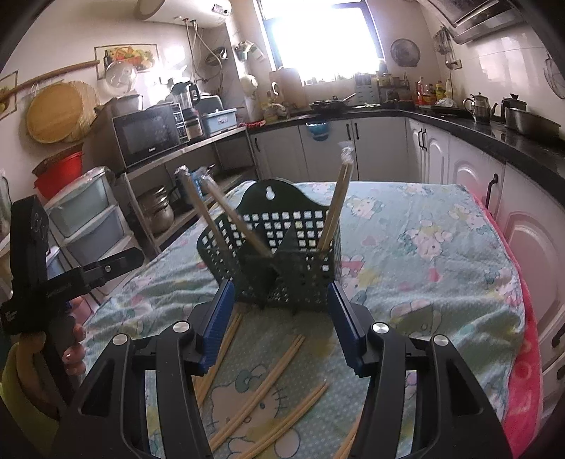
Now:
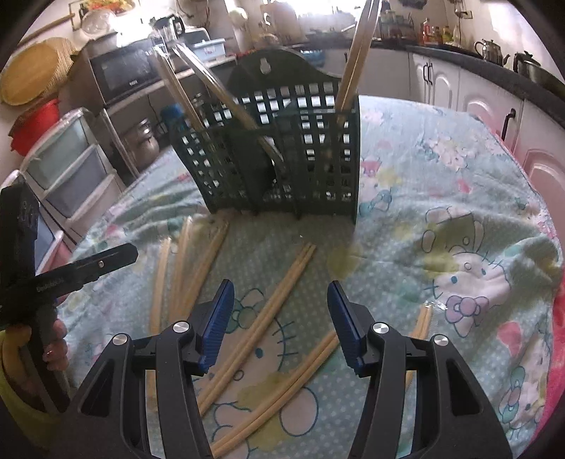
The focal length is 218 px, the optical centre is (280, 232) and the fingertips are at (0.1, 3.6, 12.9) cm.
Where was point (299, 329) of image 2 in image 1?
[290, 392]
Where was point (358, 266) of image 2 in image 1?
[334, 351]
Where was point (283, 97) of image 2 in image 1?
[284, 219]
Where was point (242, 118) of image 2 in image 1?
[254, 243]
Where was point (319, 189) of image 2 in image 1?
[309, 296]
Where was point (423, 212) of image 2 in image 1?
[388, 308]
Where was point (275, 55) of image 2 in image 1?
[278, 185]
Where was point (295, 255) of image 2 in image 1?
[290, 343]
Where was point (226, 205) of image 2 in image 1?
[239, 300]
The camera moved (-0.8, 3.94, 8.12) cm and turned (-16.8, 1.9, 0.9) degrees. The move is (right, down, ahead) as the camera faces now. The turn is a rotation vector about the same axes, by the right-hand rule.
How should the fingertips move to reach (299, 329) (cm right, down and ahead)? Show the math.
Same point in image 1: (290, 392)
Lens distortion: too large to triangulate
Estimated depth ~ 14.5 cm
Right of the camera ~ 1.4 cm
Down from the camera ~ 7.0 cm
Offset = (right, down, depth) - fingertips = (1.4, 7.0, 14.5) - (0.1, 3.6, 12.9) = (1.3, 3.4, 1.6) cm
Between the fingers? no
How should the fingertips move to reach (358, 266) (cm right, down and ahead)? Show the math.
Same point in image 1: (334, 351)
Lens distortion: too large to triangulate
Estimated depth ~ 16.6 cm
Right of the camera ~ 6.3 cm
Down from the camera ~ 2.7 cm
Offset = (right, down, depth) - fingertips = (6.3, 2.7, 16.6) - (0.1, 3.6, 12.9) = (6.2, -0.9, 3.7) cm
Between the fingers? no
